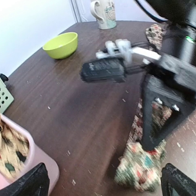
Query: Sideways distance, fingertips to the small roll @ (x=140, y=165)? Use centimeters.
Result: 3.9cm to the right.
Query: How much further along its pointing direction must the tool tip go to reach the level of the small roll @ (x=140, y=165)? Use centimeters.
Result: 3.2cm.
